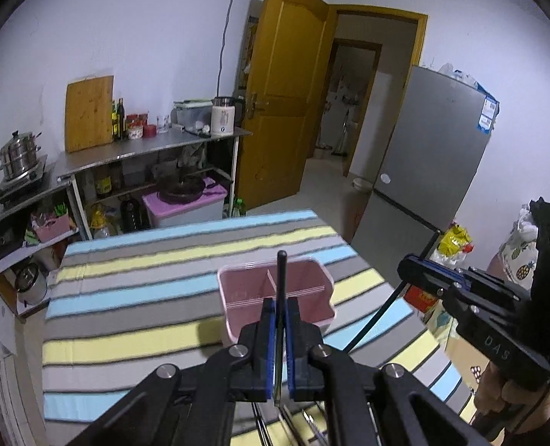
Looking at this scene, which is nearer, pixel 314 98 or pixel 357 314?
pixel 357 314

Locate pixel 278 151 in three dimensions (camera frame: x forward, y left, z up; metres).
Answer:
(1.906, -0.032, 0.602)

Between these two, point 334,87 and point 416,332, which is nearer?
point 416,332

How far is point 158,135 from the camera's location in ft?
4.137

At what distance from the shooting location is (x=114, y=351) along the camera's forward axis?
272mm

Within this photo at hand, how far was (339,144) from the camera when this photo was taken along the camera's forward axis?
3.802m

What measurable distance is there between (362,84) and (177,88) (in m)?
2.929

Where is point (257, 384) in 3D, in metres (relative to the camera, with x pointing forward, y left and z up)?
(0.064, 0.006, -0.053)

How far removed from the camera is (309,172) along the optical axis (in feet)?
9.857

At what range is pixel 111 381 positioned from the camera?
0.749ft

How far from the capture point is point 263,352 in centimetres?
7.8

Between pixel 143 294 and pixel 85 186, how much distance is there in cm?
117.0

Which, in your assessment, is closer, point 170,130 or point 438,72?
point 438,72

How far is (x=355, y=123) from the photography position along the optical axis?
3.618 meters

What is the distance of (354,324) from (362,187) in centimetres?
262.3

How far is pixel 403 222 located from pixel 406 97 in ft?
2.234

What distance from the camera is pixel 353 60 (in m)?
2.722

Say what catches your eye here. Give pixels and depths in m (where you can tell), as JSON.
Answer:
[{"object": "pink divided utensil holder", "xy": [312, 291], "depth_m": 0.313}, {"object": "black chopstick", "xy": [281, 275]}, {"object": "steel counter", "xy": [149, 142], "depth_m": 1.130}, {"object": "yellow door", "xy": [282, 97], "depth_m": 1.607}, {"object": "grey fridge", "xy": [427, 154], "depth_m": 0.954}, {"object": "striped table", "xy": [137, 287], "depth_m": 0.391}]
